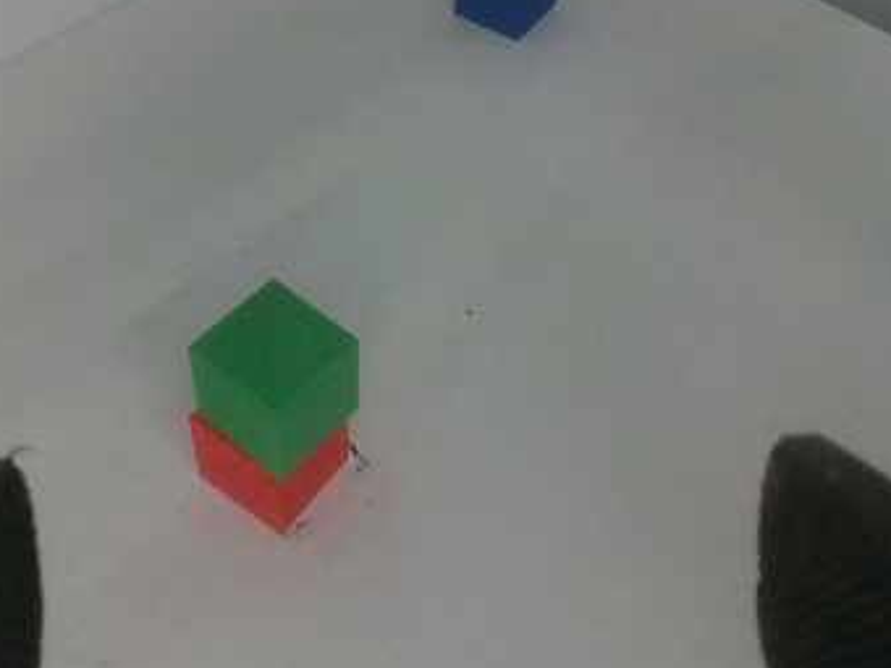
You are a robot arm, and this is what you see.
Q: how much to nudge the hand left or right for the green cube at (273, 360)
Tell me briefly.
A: From here, 1.5 in left.
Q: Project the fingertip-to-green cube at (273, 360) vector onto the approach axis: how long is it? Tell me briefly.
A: 12.5 in from the fingertips.
